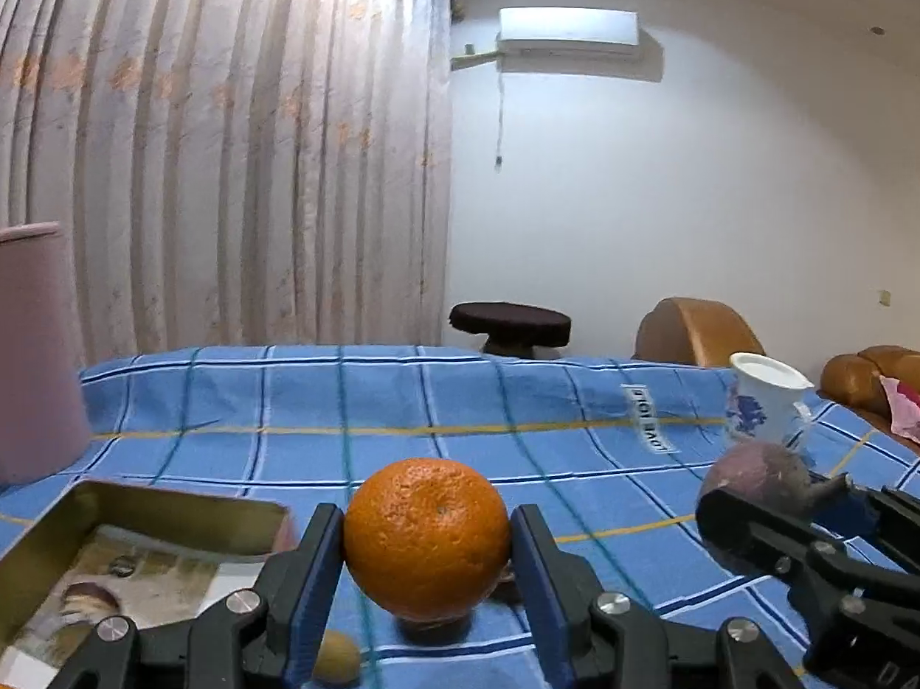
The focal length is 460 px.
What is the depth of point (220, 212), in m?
1.153
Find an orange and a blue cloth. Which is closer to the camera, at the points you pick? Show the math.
Orange: at (427, 538), depth ≈ 10.6 cm
Blue cloth: at (346, 407), depth ≈ 42.0 cm
Comparison: 10.6 < 42.0
Closer: orange
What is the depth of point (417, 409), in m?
0.426
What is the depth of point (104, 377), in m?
0.408
